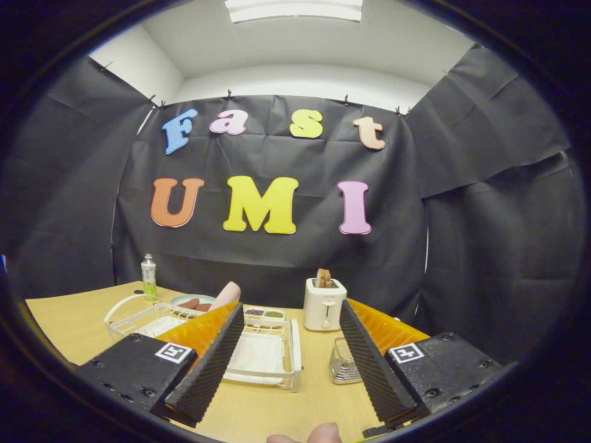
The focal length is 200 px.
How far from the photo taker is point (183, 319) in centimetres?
46.4

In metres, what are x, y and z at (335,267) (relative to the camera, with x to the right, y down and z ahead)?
(0.186, 0.245, 0.879)

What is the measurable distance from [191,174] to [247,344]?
0.896 meters

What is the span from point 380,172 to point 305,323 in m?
0.862

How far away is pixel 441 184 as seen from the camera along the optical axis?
29.74 inches

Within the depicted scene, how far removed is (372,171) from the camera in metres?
0.940

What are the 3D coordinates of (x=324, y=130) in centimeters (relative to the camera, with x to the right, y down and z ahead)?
(15.9, -58.3, 98.5)

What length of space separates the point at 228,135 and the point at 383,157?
2.755ft

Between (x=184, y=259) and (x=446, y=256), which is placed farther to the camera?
(x=184, y=259)

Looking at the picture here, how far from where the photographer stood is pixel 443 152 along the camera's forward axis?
716mm

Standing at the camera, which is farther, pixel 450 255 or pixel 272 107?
pixel 272 107

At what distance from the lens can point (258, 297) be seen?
2.707 feet

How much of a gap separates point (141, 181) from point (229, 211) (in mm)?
584

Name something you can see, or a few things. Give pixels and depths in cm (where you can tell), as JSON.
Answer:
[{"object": "toaster", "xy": [324, 303], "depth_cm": 51.9}, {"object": "worktop", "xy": [74, 320]}, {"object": "dish rack", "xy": [265, 356], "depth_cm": 33.2}, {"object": "bottle", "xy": [148, 277], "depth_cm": 55.8}, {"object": "small wire basket", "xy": [343, 364]}]

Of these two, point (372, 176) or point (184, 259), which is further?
point (372, 176)

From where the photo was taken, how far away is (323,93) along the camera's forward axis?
1.053 metres

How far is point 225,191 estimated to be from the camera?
35.11 inches

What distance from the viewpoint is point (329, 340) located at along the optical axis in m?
0.440
